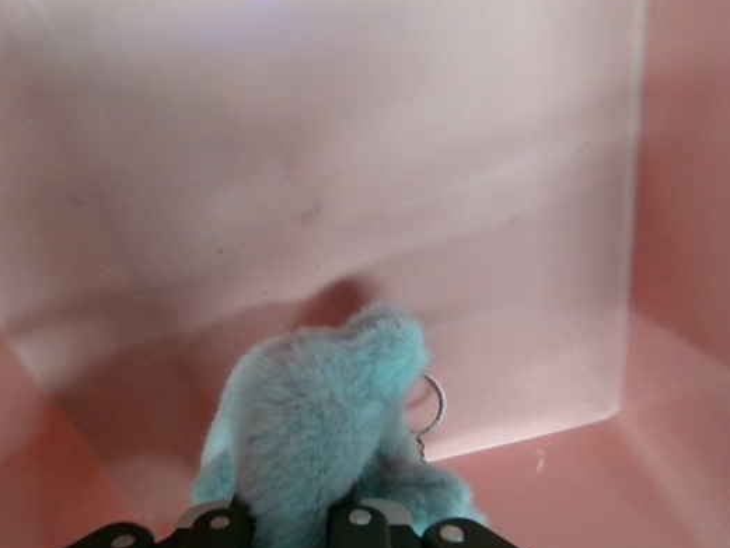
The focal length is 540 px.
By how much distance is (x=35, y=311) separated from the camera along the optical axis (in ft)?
0.573

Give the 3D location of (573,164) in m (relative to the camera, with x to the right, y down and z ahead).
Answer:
(0.064, -0.034, 0.171)

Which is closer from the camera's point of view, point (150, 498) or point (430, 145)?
point (430, 145)

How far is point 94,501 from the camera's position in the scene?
0.690 ft

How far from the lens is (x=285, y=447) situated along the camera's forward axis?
0.405 feet

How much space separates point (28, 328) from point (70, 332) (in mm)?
14

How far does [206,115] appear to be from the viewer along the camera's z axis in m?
0.149

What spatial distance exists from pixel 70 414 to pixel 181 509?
68 mm

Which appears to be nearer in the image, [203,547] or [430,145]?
[203,547]

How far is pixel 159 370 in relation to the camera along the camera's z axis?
0.635ft

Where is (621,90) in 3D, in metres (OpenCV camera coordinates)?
(0.074, -0.053, 0.161)

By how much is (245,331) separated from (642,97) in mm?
145

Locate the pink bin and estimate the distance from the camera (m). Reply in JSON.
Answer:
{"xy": [671, 152], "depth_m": 0.156}

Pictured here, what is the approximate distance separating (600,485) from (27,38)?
0.245m

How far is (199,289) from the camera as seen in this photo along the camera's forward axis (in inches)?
7.00

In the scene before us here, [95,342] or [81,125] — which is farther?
[95,342]

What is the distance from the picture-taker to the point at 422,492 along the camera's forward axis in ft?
0.480

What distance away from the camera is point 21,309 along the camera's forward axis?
17.3cm
